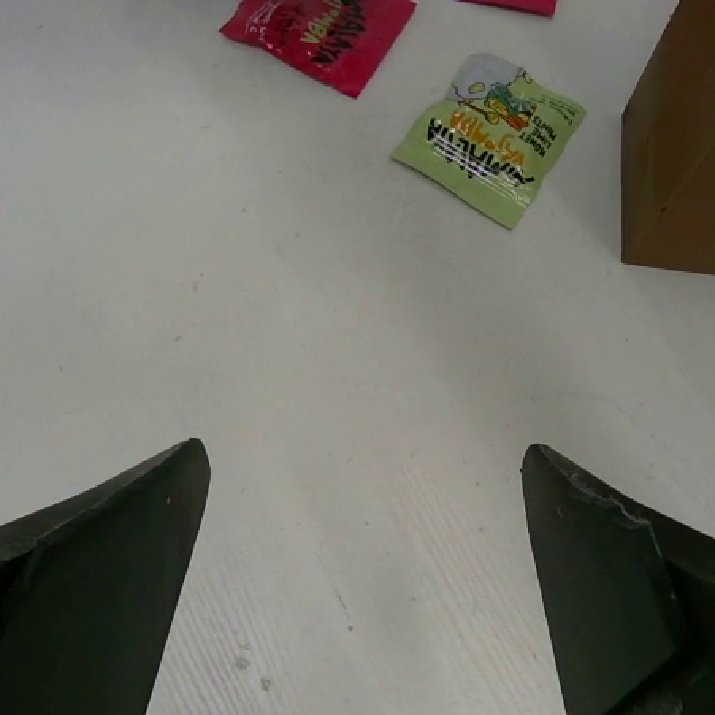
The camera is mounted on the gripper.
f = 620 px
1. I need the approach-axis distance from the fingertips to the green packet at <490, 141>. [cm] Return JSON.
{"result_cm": 28.4}
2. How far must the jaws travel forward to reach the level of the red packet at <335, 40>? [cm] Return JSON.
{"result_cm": 35.7}
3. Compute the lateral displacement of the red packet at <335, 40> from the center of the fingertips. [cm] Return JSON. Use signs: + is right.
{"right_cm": -3.3}
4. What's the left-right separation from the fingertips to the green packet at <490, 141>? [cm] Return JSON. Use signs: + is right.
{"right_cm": 6.7}
